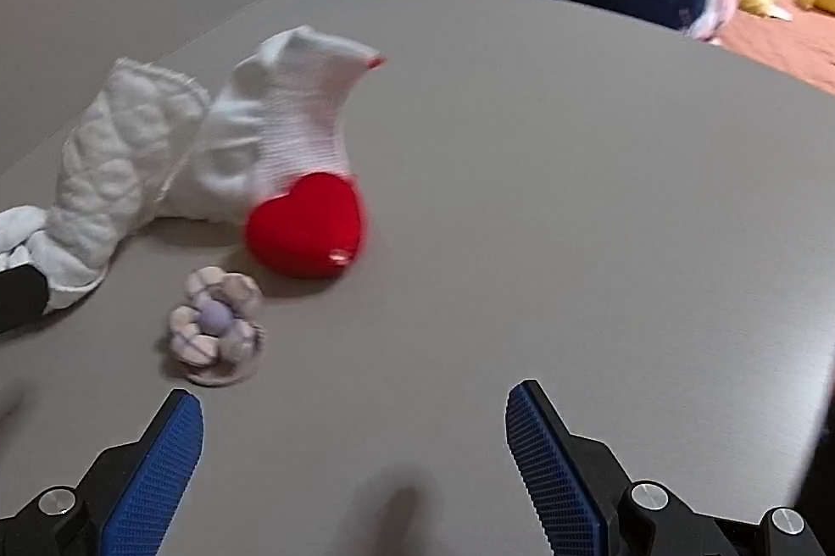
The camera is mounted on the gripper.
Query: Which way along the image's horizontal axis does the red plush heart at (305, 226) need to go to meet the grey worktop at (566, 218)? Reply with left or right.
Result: right
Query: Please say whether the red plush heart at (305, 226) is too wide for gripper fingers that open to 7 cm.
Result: No.
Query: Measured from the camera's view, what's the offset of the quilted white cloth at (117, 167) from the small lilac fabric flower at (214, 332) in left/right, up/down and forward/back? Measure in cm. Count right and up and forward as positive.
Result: (-4.9, 6.5, 1.8)
